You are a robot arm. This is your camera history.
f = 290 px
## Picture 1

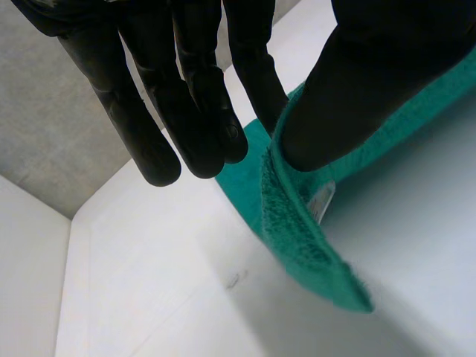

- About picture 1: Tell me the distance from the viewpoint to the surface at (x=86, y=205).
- ~725 millimetres
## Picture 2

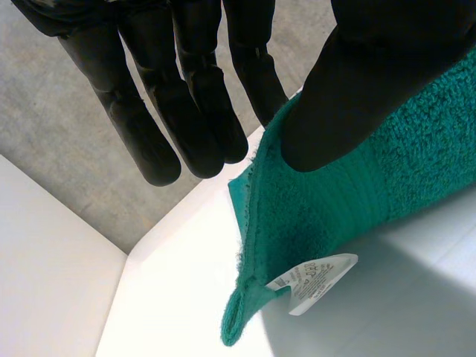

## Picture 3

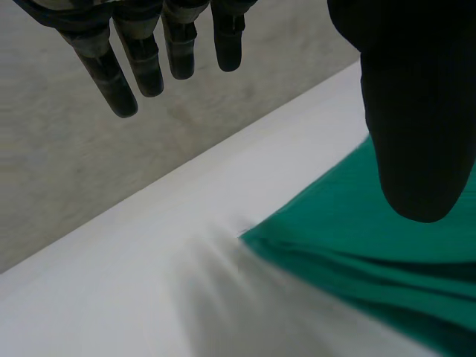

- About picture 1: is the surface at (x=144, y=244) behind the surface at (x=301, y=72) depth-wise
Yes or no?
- no
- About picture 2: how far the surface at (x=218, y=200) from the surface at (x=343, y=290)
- ~327 millimetres
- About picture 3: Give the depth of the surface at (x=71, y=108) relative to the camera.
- ~565 millimetres
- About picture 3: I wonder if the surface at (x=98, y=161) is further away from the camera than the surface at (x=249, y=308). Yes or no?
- yes
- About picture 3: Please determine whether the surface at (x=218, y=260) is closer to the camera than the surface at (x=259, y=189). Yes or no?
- yes
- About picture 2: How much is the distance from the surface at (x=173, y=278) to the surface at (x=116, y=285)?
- ~224 millimetres
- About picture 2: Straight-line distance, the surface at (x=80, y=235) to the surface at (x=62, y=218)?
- ~49 millimetres
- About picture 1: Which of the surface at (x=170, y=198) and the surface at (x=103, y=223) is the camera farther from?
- the surface at (x=103, y=223)
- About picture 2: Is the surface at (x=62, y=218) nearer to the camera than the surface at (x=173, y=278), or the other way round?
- the surface at (x=173, y=278)
